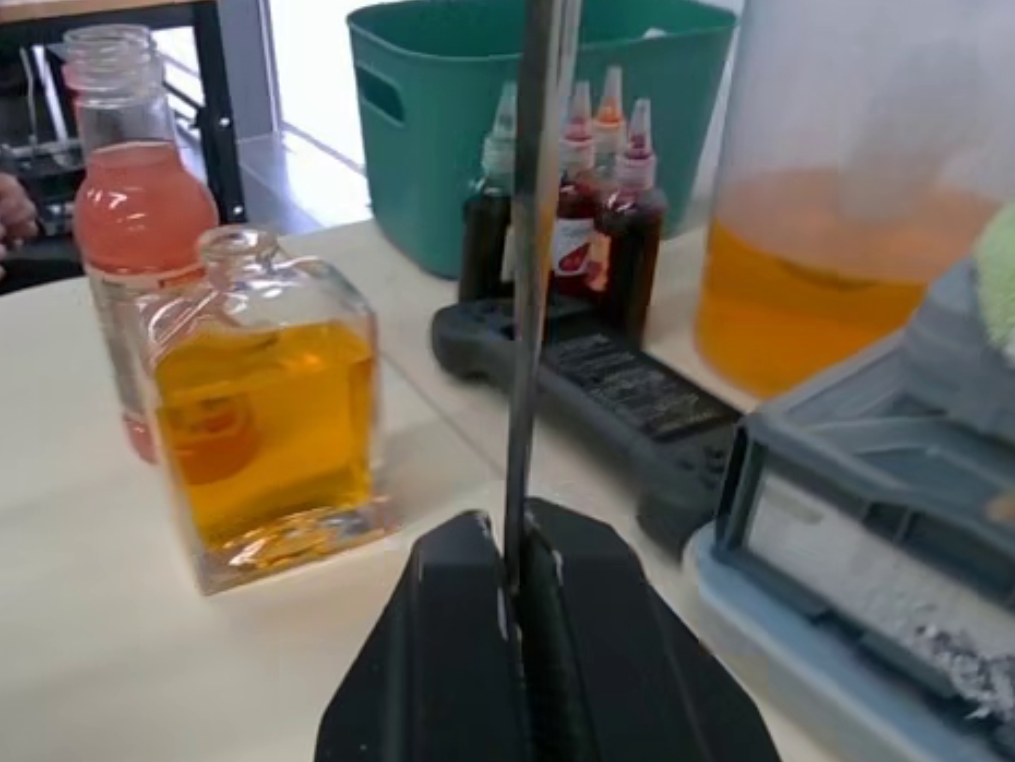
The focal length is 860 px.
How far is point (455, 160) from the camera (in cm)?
52.4
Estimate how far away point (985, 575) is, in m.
0.250
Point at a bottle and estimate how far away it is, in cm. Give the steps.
Position in the image: (145, 212)
Edges: (81, 253), (217, 217)
Apparent size = √((217 - 81)² + (253 - 217)²) = 141 px
Actual size ≈ 6.0 cm
Distance from the camera = focal length × actual size / apparent size = 860 × 6.0 / 141 = 36.6 cm
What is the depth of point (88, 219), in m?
0.360
